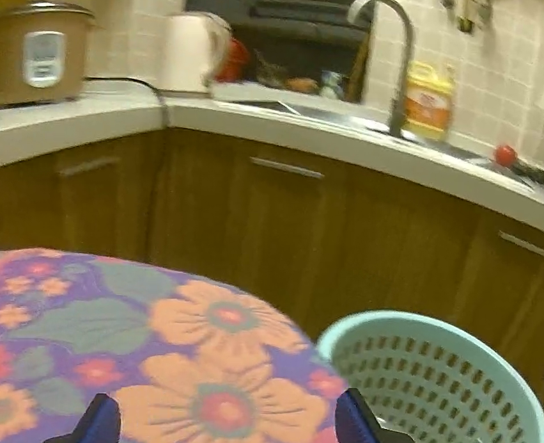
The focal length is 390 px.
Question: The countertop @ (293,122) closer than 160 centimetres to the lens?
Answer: yes

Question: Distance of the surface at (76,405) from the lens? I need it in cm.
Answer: 19.1 centimetres

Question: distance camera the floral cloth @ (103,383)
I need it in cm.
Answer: 21.2 centimetres

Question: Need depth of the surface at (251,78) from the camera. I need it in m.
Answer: 1.371 metres

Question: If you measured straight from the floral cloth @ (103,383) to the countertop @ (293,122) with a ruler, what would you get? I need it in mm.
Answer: 616 millimetres

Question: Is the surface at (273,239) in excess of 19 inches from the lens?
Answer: yes

